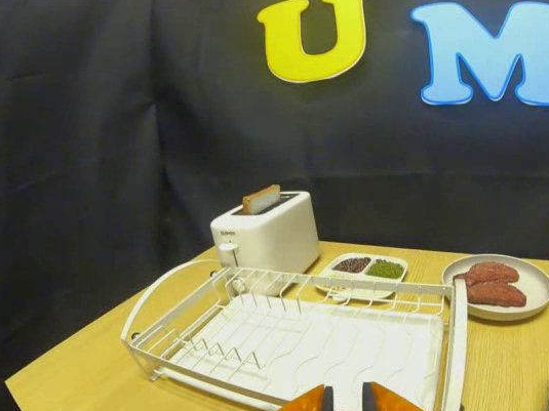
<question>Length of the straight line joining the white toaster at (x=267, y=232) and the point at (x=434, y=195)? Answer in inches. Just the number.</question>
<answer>15</answer>
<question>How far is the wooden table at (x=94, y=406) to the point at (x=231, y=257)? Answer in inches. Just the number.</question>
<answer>15</answer>
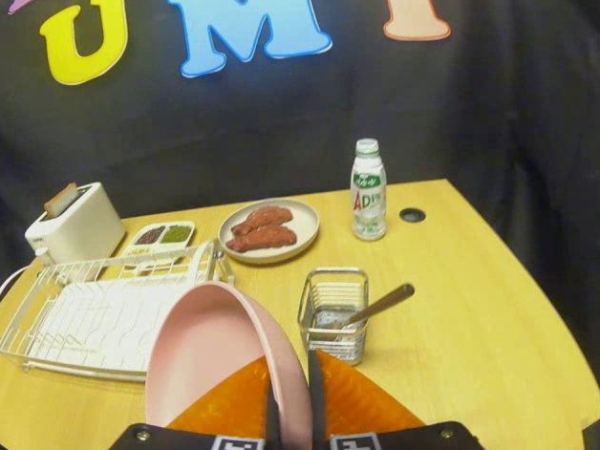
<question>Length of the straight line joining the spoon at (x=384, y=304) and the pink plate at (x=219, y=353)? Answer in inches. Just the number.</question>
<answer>6</answer>
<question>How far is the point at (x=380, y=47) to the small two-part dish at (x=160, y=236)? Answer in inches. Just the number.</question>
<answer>28</answer>
